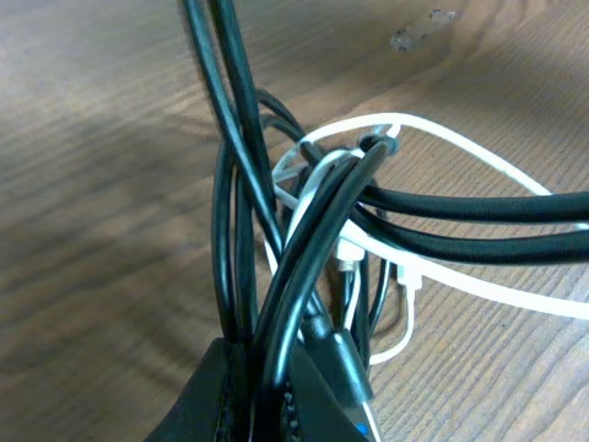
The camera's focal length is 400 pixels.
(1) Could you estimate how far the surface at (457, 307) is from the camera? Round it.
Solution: 22 centimetres
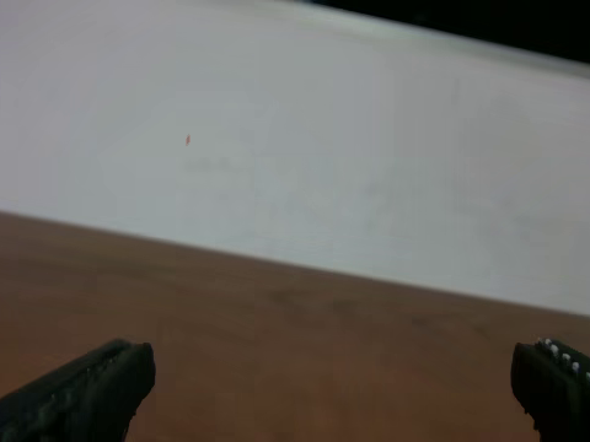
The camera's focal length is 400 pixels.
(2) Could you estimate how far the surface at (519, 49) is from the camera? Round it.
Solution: 53 centimetres
